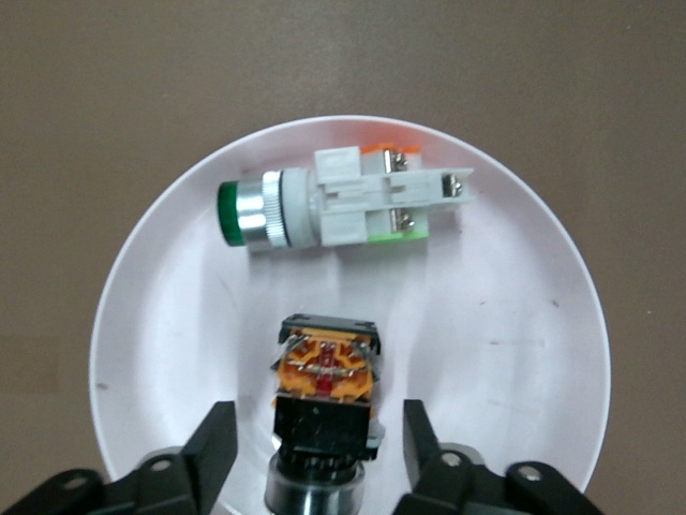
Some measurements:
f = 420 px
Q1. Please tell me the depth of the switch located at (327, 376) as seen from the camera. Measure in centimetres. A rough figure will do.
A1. 14 centimeters

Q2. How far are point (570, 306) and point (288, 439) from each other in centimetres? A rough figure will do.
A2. 11 centimeters

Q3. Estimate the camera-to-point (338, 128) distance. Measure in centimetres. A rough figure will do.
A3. 15 centimeters

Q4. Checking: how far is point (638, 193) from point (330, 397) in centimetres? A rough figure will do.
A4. 14 centimeters

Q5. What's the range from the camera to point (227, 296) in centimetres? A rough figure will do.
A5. 17 centimeters

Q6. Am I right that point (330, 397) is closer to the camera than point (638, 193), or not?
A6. yes

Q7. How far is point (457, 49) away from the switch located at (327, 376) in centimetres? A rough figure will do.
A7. 14 centimeters

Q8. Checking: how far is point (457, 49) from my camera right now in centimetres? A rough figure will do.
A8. 17 centimeters

